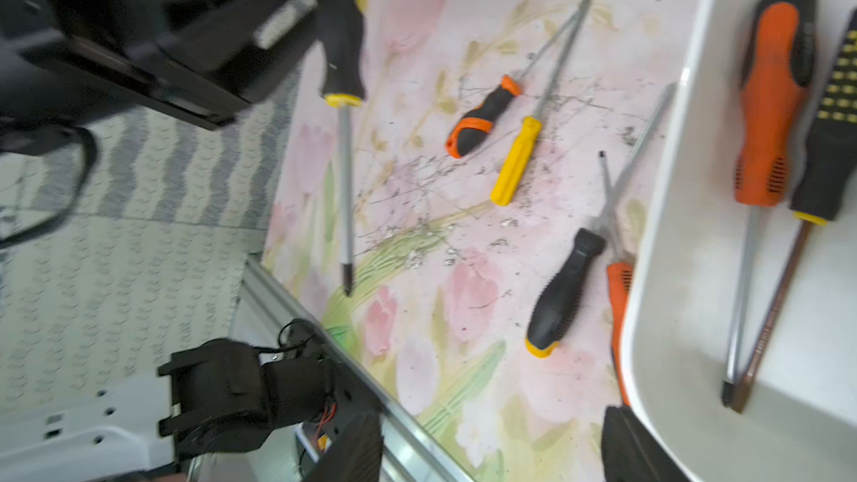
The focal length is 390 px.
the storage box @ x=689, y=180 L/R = right
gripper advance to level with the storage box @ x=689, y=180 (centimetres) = 11.9
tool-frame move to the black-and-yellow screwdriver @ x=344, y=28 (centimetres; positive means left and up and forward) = [+5.8, +7.7, +10.6]
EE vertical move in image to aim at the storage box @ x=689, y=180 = up
